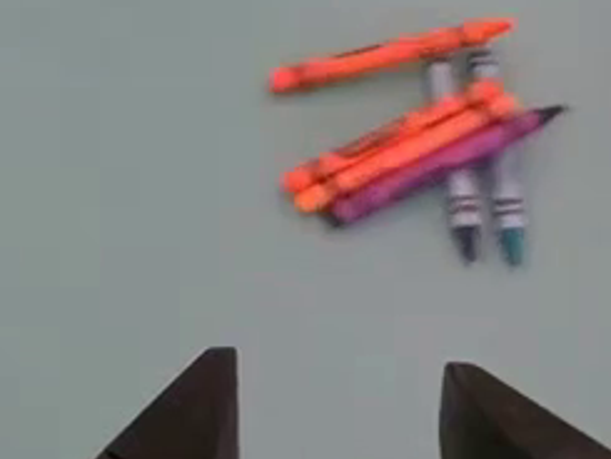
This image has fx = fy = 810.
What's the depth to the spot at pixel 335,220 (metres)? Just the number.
0.285

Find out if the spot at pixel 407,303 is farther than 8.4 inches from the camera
yes

